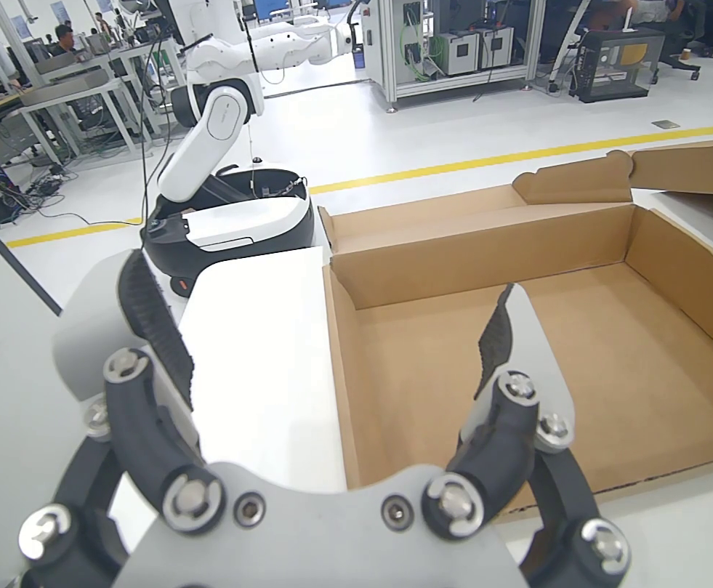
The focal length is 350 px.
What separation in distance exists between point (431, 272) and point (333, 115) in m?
2.945

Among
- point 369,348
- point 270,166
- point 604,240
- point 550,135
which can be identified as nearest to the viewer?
point 369,348

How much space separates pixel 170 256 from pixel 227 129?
1.763 ft

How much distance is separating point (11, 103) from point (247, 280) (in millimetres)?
4117

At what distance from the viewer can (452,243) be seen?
35.5cm

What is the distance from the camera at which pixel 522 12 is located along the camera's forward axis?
2.652 m

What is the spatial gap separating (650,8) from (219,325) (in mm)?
3812

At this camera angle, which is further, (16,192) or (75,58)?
(75,58)

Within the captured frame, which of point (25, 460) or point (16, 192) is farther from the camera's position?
point (16, 192)

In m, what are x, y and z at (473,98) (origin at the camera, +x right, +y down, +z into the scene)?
(0.952, -1.579, 2.762)

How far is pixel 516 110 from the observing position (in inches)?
98.77

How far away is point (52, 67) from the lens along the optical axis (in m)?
2.803

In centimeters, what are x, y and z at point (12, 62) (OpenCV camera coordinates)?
(-339.3, -228.3, 274.8)

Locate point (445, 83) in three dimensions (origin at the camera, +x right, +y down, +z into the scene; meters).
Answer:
(0.727, -1.708, 2.744)

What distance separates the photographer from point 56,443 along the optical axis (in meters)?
0.400

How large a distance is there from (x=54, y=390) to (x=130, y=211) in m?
2.204

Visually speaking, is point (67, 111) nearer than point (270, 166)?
No

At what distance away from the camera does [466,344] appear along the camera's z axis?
33.3 cm

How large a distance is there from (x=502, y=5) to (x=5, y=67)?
4.712 meters

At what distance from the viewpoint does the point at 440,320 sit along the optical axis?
35.7cm

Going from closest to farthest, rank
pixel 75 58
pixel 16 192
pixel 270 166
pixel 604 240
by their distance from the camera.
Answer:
1. pixel 604 240
2. pixel 270 166
3. pixel 16 192
4. pixel 75 58

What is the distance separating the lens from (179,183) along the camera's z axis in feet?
4.131

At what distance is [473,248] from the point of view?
360mm
